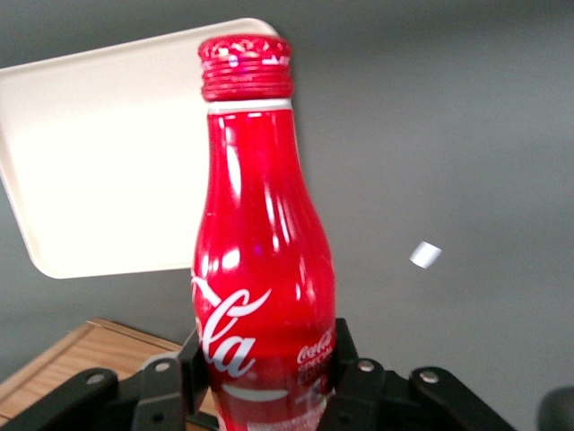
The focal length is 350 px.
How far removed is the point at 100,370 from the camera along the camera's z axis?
0.104m

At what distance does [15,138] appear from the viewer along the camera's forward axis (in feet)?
1.421

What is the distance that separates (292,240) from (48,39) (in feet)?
1.538

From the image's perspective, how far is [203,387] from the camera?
0.125 metres

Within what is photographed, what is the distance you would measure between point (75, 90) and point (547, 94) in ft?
1.705

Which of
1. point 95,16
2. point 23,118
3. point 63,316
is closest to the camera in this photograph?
point 95,16

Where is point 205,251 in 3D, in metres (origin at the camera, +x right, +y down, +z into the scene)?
(-0.023, 0.010, 0.095)

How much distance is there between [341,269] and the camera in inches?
16.35

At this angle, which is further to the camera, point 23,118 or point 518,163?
point 23,118

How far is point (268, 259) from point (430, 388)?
5.7cm

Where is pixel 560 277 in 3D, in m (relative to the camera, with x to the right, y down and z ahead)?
(0.301, 0.068, 0.382)

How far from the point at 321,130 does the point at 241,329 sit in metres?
0.319

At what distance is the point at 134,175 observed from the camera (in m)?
0.422

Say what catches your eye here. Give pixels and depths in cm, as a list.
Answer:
- small white scrap [425,255]: 39.8 cm
- bottle [262,269]: 9.0 cm
- tray [108,162]: 42.3 cm

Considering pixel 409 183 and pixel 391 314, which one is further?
pixel 391 314

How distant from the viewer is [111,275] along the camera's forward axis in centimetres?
46.3

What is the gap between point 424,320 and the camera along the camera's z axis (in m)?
0.415

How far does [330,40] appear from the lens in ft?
1.188
